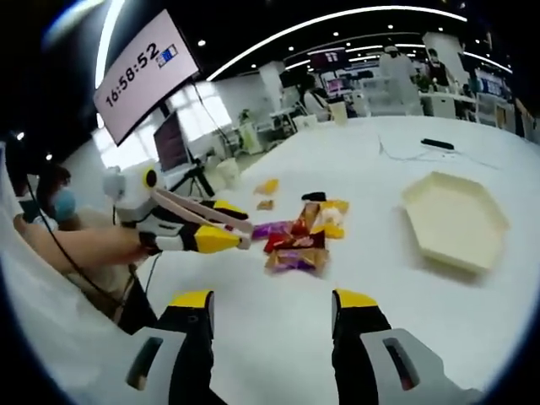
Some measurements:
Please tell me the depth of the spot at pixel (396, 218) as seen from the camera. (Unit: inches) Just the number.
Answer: 9.3
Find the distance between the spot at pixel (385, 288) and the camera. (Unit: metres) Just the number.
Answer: 0.163
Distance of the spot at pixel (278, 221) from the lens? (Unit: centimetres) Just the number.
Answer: 34.4
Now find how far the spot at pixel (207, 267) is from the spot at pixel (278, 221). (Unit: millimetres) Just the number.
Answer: 163
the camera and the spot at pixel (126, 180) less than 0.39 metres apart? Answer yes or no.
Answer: Yes.
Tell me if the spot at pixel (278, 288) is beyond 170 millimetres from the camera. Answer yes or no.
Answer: Yes.
